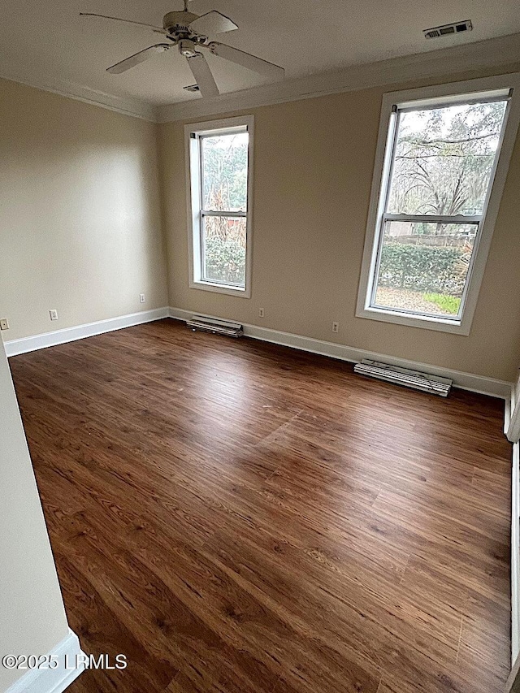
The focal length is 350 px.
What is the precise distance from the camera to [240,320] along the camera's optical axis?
181 inches

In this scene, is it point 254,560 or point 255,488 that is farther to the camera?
point 255,488

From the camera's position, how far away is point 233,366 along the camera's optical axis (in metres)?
3.65

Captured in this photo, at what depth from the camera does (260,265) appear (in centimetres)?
421

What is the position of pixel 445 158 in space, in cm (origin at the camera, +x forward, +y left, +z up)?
(298, -158, 160)

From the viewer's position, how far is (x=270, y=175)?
12.6 feet

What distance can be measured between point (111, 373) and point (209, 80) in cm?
256

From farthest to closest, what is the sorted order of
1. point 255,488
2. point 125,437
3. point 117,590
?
1. point 125,437
2. point 255,488
3. point 117,590

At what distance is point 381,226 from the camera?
3.39 m

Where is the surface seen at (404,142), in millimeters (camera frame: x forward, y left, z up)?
(3129, -1287, 1820)

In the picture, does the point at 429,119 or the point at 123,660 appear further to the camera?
the point at 429,119

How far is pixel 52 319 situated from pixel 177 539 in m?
3.31

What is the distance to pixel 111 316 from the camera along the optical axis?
15.1 ft

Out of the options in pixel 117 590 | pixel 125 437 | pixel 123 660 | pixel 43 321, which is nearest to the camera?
pixel 123 660

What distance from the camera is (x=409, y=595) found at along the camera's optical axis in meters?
1.45

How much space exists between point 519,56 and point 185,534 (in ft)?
12.5

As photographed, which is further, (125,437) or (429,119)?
(429,119)

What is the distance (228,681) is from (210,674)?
0.06m

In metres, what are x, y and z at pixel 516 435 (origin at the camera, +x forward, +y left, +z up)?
(2.45, -1.79, -0.62)

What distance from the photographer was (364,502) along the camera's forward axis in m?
1.93

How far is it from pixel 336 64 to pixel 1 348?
3535mm

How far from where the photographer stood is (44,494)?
189cm

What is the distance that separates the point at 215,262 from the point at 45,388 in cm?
261
